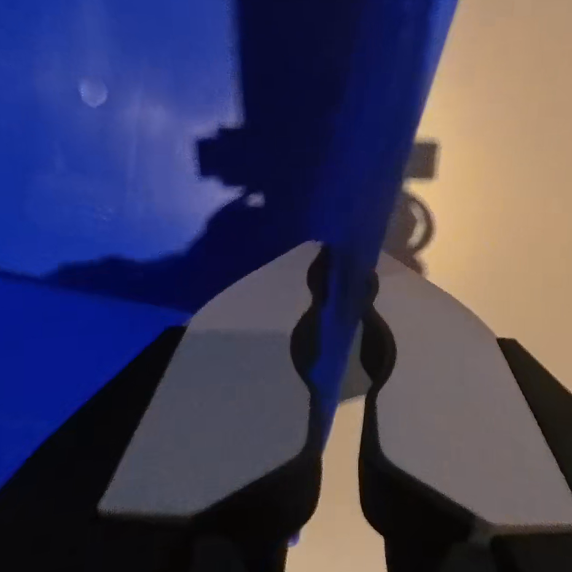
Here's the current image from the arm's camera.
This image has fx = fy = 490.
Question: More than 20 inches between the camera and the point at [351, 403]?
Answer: no

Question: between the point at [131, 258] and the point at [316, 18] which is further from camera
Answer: the point at [131, 258]

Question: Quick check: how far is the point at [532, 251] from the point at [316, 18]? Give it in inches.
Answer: approximately 5.2 inches

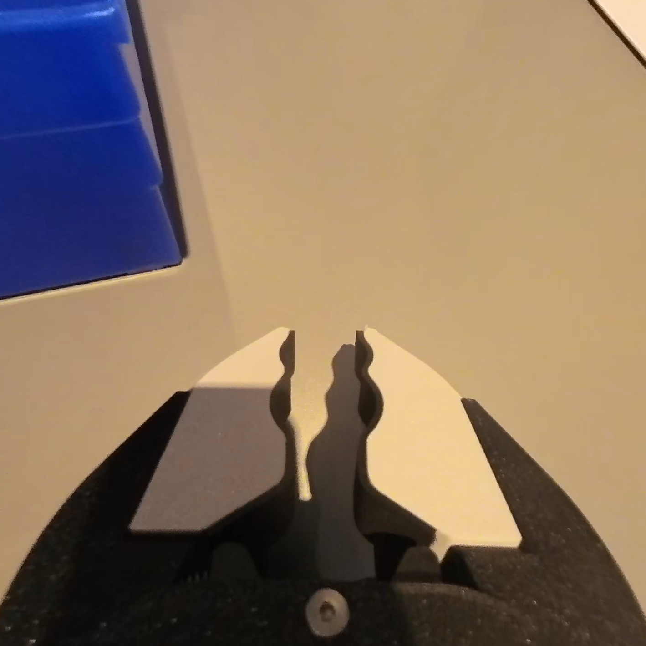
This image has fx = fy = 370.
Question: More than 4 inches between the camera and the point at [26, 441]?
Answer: yes

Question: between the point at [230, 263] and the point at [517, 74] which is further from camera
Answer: the point at [517, 74]

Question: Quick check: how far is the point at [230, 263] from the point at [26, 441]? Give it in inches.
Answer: approximately 4.3 inches

